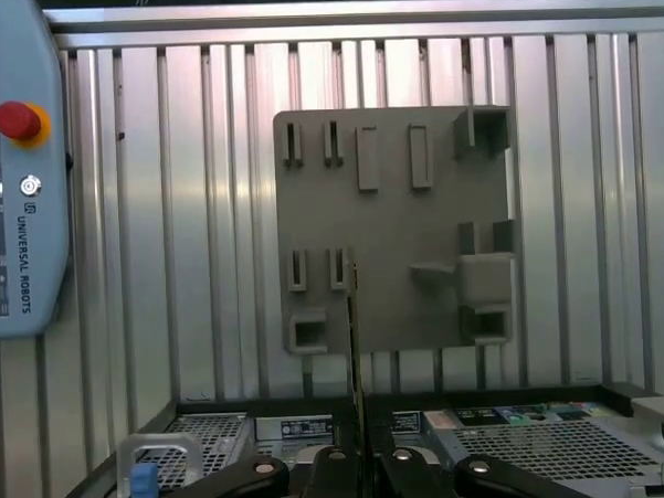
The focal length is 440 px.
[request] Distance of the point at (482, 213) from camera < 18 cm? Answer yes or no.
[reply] no
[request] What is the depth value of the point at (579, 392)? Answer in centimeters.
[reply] 37.9 cm.
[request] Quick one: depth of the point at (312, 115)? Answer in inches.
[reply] The camera is 15.4 in from the point at (312, 115).
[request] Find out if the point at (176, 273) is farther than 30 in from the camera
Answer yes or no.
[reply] no
